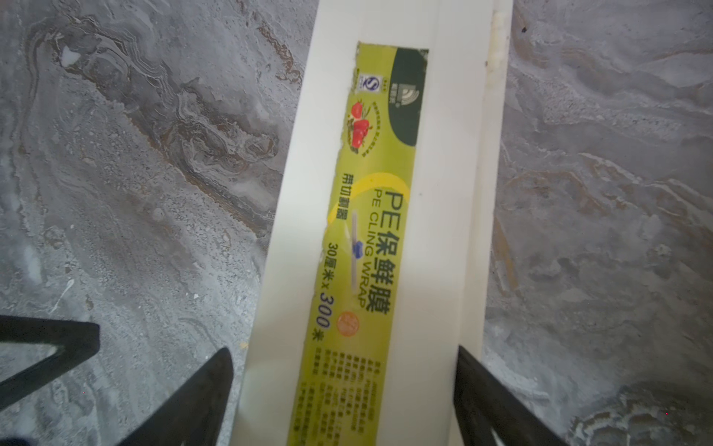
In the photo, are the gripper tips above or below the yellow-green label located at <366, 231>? below
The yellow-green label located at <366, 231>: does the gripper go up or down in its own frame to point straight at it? up
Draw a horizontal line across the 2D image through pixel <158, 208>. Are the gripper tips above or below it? below
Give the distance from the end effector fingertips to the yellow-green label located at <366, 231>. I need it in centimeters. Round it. 5 centimeters
